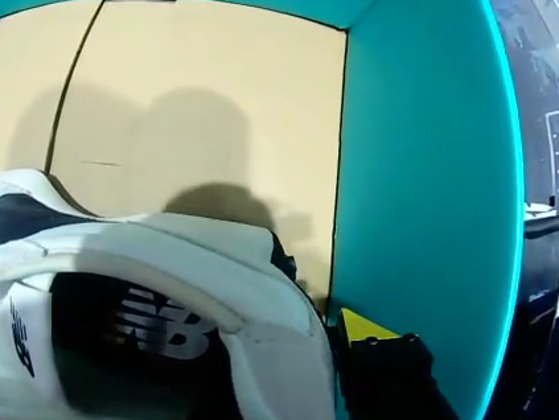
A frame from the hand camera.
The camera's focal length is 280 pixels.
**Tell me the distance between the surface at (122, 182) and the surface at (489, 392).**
8.5 in

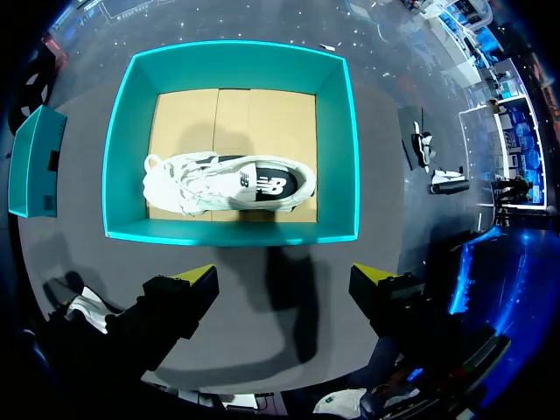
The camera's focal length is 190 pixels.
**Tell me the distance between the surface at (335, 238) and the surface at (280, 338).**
13.1 in

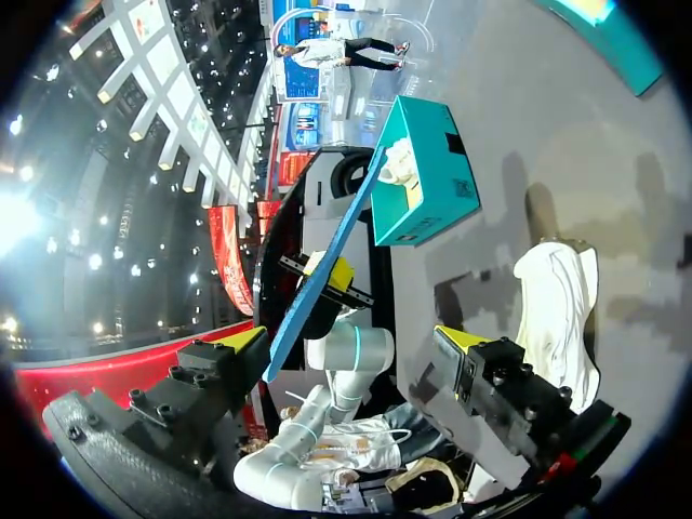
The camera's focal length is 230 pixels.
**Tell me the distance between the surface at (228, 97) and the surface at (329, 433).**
381.3 in

